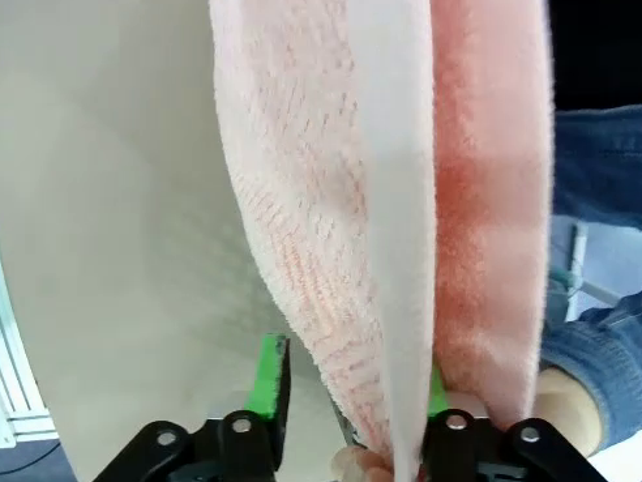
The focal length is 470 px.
What is the distance between the spot at x=68, y=119 and the spot at x=229, y=255, measured point to point, in centimetres? Tell me briefly. Answer: Close to 23.1 centimetres.
I'm trying to figure out if the spot at x=585, y=282 or the spot at x=29, y=278 is closer to the camera. Which? Tell me briefly. Answer: The spot at x=29, y=278, it seems.
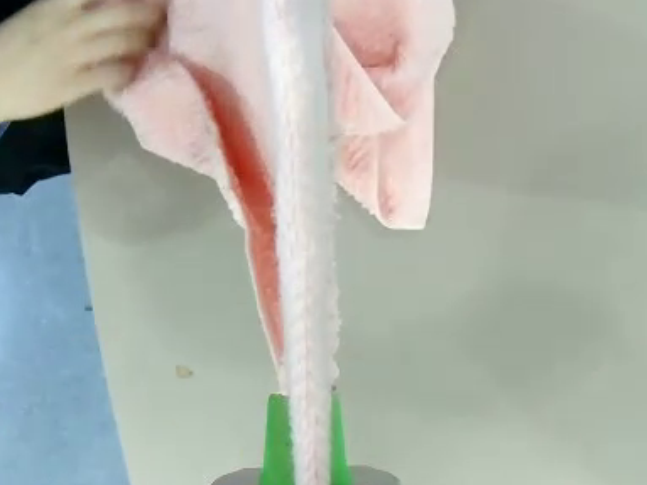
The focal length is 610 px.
What is the distance between the spot at x=386, y=421 and the spot at x=83, y=332, measured point to point, in centimetres? Tell me briefly. Answer: Close to 145.2 centimetres.
I'm trying to figure out if the spot at x=26, y=73 or the spot at x=119, y=345 is closer to the camera. Which? Tell me briefly. Answer: The spot at x=26, y=73, it seems.
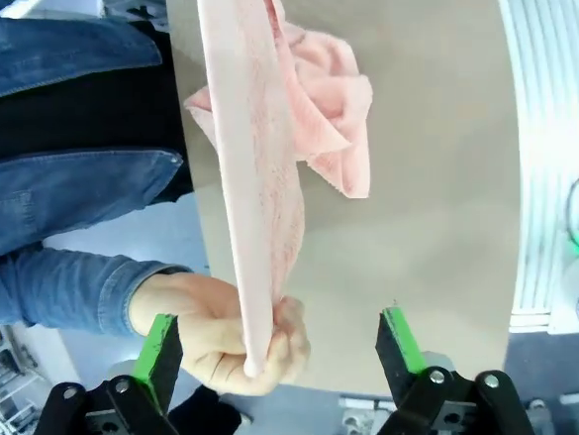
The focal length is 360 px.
What is the distance between the spot at x=436, y=188 and the spot at x=520, y=30, measured point to point, in centimetres? Tell me briefly. Answer: Close to 37.6 centimetres.
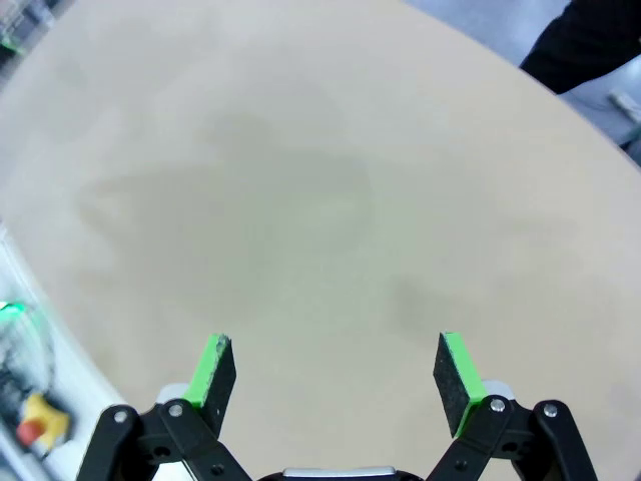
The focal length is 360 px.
What is the distance between the spot at x=184, y=79 and the spot at x=292, y=324, measured point to point, in centimetres? Tell me briefly. Answer: Close to 32.8 centimetres.
